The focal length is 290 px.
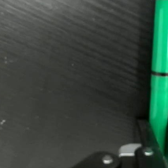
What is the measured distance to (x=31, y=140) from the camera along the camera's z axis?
6.77 inches

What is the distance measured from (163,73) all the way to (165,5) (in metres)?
0.033

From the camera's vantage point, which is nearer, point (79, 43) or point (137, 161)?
point (137, 161)

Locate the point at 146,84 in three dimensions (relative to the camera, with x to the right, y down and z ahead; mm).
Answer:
(34, 1, 156)

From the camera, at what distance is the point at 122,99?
0.160m

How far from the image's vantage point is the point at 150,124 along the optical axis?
15.6 cm

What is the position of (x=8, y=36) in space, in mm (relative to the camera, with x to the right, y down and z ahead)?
(-39, -24, 154)

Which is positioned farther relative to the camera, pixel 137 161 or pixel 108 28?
pixel 108 28

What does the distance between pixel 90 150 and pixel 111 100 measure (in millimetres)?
34

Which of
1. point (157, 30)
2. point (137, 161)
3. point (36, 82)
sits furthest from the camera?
point (36, 82)

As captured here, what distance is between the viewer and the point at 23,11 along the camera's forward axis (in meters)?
0.150

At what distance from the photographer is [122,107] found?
0.529 feet

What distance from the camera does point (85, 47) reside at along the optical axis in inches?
6.01

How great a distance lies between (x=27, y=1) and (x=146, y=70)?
0.070m

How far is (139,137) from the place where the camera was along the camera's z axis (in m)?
0.146

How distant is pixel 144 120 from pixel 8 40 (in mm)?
85

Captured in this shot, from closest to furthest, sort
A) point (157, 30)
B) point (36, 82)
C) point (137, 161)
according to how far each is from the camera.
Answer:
point (137, 161) → point (157, 30) → point (36, 82)

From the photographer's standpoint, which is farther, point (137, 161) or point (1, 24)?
point (1, 24)

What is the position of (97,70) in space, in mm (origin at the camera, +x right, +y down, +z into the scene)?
(7, -7, 156)

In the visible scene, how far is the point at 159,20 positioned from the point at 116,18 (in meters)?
0.021

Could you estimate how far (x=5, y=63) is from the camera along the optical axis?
15.9 cm

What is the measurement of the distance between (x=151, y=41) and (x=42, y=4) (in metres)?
0.058

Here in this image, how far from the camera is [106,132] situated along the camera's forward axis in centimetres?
16.7
